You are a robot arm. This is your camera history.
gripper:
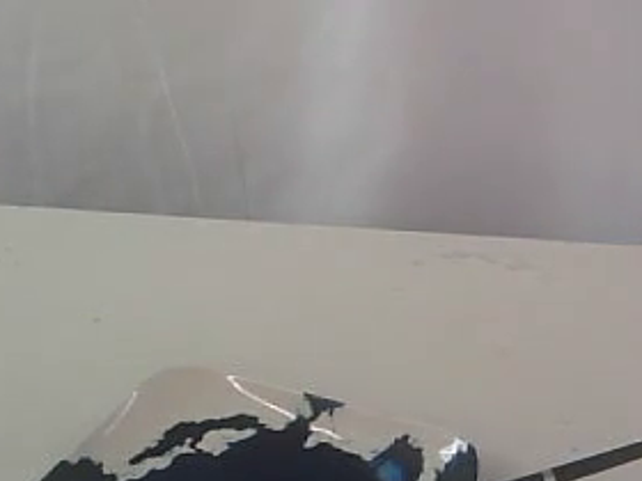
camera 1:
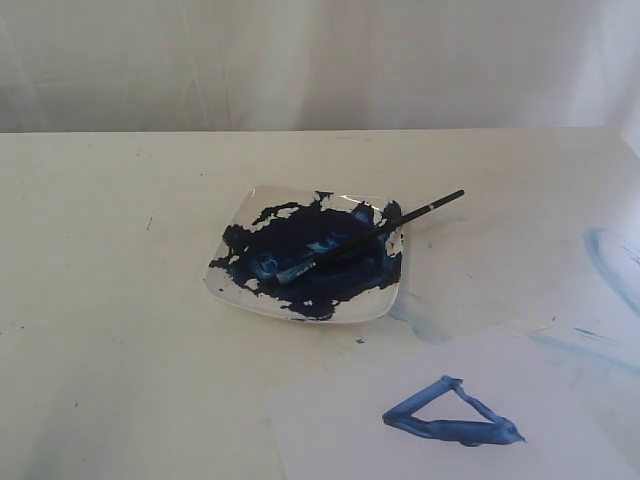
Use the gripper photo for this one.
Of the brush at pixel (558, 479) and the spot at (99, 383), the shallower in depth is the brush at pixel (558, 479).
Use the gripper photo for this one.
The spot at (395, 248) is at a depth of 83.7 centimeters.
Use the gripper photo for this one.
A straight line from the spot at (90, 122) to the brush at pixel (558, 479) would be 60.9 centimeters long.
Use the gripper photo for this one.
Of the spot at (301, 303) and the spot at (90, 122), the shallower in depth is the spot at (301, 303).
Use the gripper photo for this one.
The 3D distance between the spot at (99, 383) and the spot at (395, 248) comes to 23.6 centimeters.
